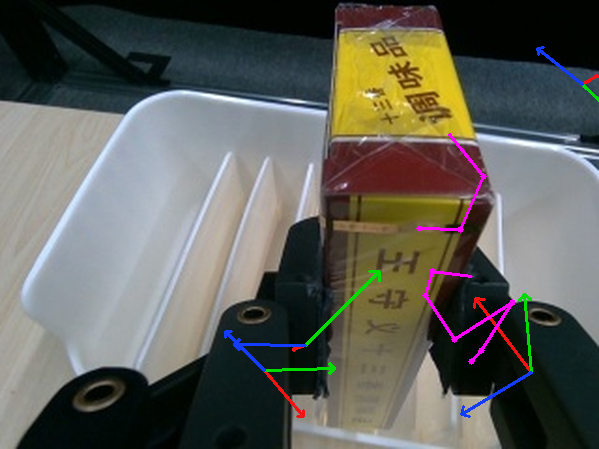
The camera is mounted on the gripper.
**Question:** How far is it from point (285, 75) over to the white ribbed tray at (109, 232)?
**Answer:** 1326 millimetres

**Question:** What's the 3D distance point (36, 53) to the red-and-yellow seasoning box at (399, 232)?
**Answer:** I'd say 1635 millimetres.

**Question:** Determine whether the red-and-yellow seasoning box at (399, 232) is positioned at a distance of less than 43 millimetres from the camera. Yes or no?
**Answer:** No.

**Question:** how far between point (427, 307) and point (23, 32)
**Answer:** About 1590 millimetres apart.

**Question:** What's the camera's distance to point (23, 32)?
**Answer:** Maybe 1288 millimetres.

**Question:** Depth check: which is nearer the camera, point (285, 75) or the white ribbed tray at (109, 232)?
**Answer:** The white ribbed tray at (109, 232), by the look of it.

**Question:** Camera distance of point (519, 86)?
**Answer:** 1351 millimetres or so.

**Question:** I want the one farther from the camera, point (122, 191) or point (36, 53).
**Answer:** Probably point (36, 53).

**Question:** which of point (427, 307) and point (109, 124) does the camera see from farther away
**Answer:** Point (109, 124) is more distant.

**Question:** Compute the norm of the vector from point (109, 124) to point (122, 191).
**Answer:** The distance is about 159 millimetres.

